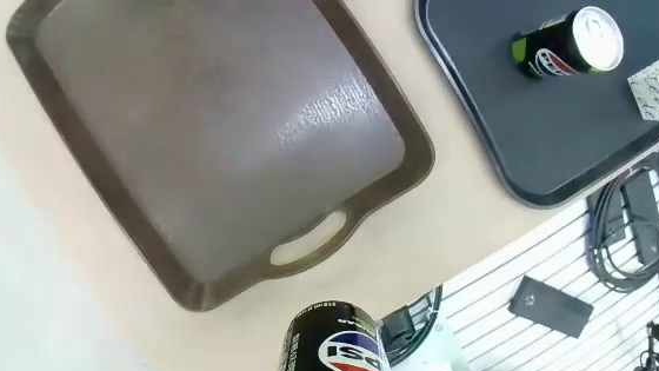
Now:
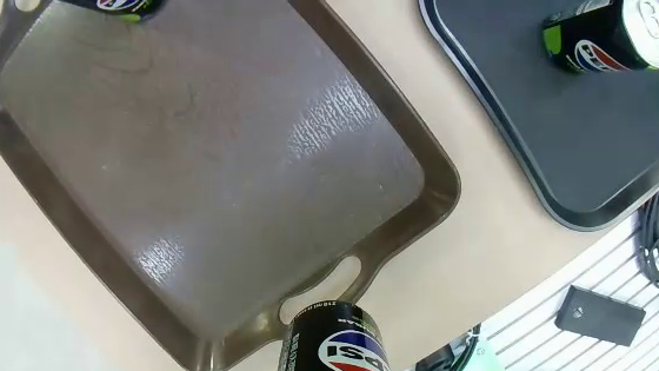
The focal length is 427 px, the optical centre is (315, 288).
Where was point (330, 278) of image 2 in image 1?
[317, 229]
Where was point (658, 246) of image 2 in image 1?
[606, 247]
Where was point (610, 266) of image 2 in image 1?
[561, 262]
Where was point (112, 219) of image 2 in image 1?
[128, 162]
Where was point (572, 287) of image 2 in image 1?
[525, 278]
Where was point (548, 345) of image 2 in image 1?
[503, 330]
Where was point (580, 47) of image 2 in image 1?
[540, 54]
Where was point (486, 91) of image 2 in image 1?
[461, 86]
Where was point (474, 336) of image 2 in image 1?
[434, 312]
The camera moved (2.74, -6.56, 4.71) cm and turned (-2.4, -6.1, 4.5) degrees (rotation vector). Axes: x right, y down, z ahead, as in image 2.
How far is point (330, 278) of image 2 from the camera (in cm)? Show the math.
Match in image 1: (317, 229)
Lens distortion: small
With the camera's turn undone = (317, 229) rotated by (2.4, 6.1, -4.5) degrees = (357, 208)
Shift in y = 208 − 278 = -70 px
Pixels from centre = 208 − 288 = -80 px
Depth = (focal length × move down − pixels from centre × move ahead) ÷ shift = (427 × (-6.56) − (-80) × 4.71) ÷ (-70) = (-2801.12 − (-376.8)) ÷ (-70) = -2424.32 ÷ (-70) = 34.6 cm
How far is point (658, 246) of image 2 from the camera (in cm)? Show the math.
Match in image 1: (606, 247)
Lens distortion: too large to triangulate
Depth by eye ≈ 44.8 cm
